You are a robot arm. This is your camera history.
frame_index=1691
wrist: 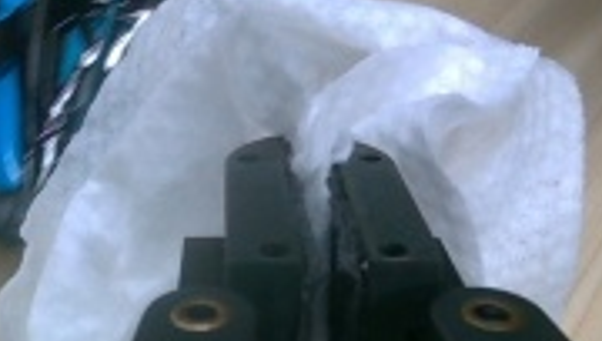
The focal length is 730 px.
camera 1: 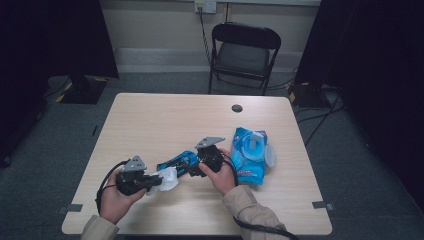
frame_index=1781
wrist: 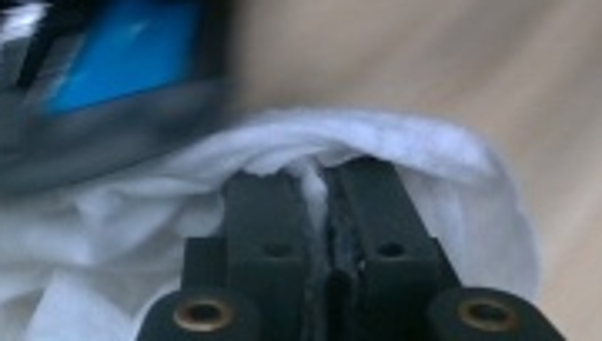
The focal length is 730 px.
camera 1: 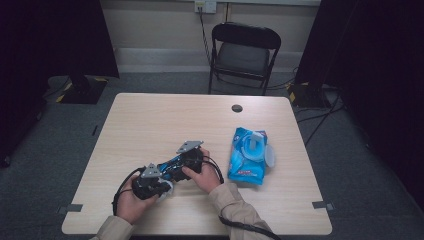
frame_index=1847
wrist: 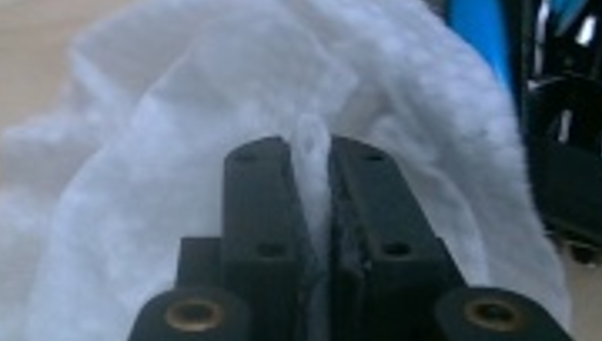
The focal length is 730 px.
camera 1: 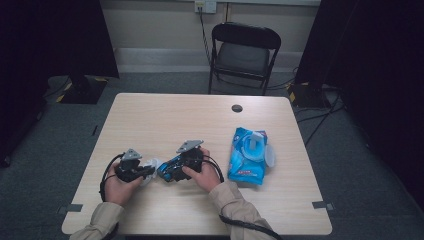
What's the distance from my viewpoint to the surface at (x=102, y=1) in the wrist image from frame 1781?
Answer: Looks like 3.8 inches.
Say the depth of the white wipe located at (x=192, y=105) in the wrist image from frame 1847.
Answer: About 4.0 inches.
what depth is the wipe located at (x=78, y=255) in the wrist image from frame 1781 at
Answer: Somewhere near 3.5 inches.
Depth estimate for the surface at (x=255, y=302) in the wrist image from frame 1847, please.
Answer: I'd estimate 2.9 inches.
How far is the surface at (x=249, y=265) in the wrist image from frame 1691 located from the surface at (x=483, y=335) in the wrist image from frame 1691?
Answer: Somewhere around 0.9 inches.
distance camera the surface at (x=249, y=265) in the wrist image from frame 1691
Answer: Looks like 2.9 inches.
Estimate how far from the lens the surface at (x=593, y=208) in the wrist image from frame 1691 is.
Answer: 8.2 inches, roughly.
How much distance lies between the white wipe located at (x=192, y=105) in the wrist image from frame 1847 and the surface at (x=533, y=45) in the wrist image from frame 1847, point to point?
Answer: Somewhere around 2.2 inches.
